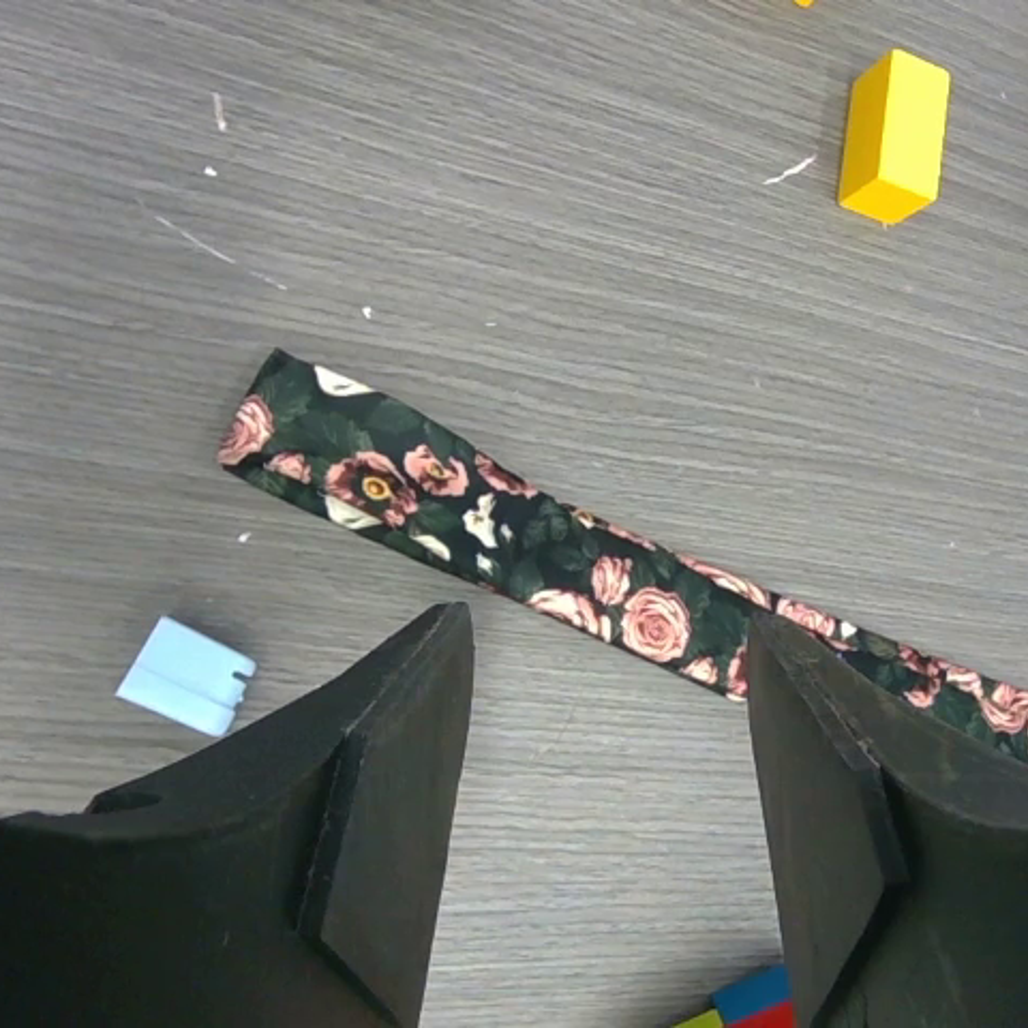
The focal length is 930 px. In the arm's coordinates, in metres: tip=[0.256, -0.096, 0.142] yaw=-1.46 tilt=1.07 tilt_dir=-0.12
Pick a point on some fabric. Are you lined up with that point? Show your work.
Fabric: at (335, 448)
Going straight down, the gripper lands at: (435, 641)
Gap right in the image ≈ -0.033 m
Gap up in the image ≈ 0.050 m
Image right, in the arm's axes = (cos(yaw), sin(yaw)) = (cos(-1.46), sin(-1.46)) = (0.111, -0.994)
Image up, in the arm's axes = (-sin(yaw), cos(yaw)) = (0.994, 0.111)
Move = gap right × image right + gap up × image up = -0.033 × (0.111, -0.994) + 0.050 × (0.994, 0.111) = (0.046, 0.038) m
Goal = tip + move = (0.256, -0.096) + (0.046, 0.038) = (0.302, -0.058) m
Length of the move = √(0.046² + 0.038²) = 0.060 m
Lined up (within 0.02 m)? 0.060 ≥ 0.02, so no
